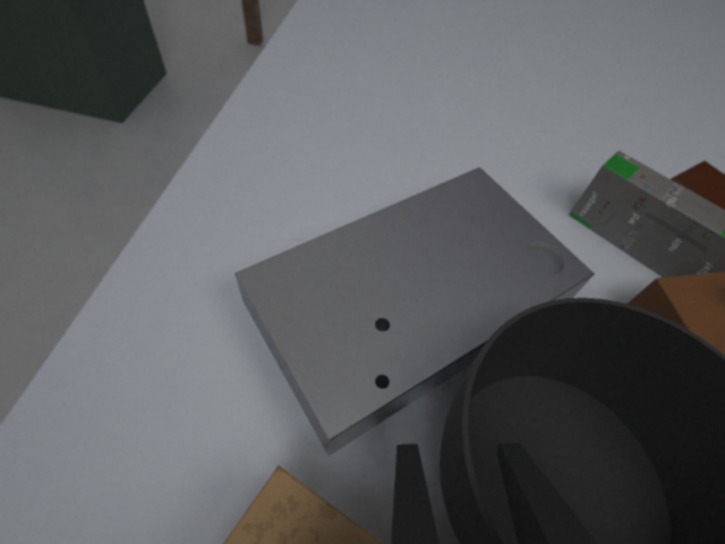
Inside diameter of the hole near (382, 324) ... 0.3 inches
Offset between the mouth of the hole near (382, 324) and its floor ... 0.4 inches
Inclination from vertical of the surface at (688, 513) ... 12°
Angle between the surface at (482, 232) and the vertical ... 90°
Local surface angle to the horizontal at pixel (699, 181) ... 0°
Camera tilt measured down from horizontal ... 55°
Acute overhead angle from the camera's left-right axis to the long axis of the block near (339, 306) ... 32°
